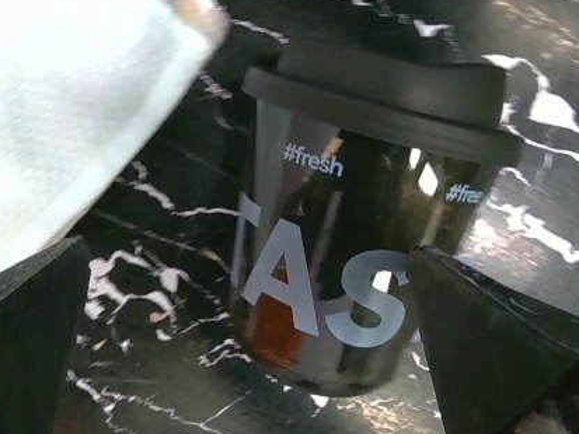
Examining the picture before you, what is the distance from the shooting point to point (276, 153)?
159 mm

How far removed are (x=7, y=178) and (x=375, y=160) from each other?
133 mm

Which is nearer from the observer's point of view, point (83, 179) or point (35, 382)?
point (35, 382)

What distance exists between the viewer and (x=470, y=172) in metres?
0.153

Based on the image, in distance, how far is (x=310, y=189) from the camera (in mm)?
155

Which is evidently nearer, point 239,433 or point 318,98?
point 318,98

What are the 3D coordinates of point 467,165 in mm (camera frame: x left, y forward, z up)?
(-48, 150, 14)

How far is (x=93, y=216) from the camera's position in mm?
219

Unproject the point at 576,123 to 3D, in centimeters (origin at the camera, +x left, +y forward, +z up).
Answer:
(-12.0, 23.3, 3.9)

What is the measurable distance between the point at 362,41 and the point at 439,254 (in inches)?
4.54

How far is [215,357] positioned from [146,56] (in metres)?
0.125

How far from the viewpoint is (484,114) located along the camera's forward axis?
0.504 feet

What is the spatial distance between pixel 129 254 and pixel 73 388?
62mm

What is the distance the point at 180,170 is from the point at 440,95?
11.3cm

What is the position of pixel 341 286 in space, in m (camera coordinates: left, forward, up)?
(-0.015, 0.164, -0.020)

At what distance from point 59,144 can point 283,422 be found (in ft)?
0.479

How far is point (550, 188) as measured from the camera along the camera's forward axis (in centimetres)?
23.5

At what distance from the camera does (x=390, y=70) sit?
0.145 meters

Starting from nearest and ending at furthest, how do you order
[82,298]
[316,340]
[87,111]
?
[82,298], [316,340], [87,111]

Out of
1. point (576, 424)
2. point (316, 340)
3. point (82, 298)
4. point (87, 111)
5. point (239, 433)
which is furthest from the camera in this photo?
point (239, 433)

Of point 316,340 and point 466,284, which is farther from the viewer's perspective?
point 316,340

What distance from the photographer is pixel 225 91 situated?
0.714ft

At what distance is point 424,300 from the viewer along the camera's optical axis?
14.3 cm
